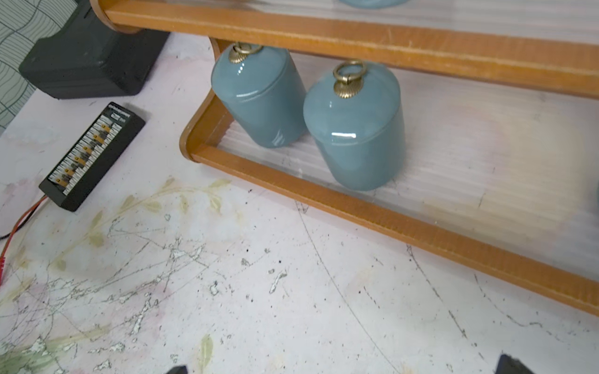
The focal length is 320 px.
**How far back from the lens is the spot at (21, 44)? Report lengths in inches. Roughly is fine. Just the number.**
26

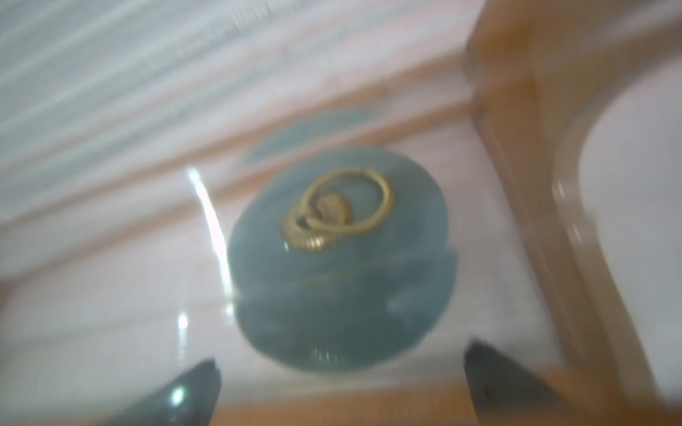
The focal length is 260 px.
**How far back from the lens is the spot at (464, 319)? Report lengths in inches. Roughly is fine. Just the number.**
6

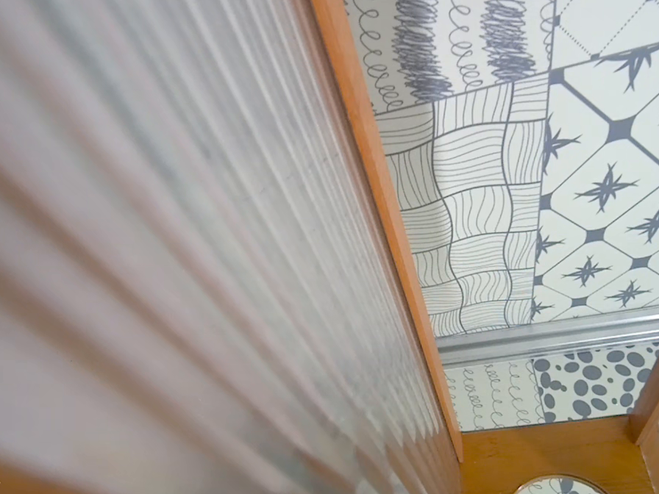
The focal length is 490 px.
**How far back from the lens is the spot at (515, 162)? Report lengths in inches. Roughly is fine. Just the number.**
16

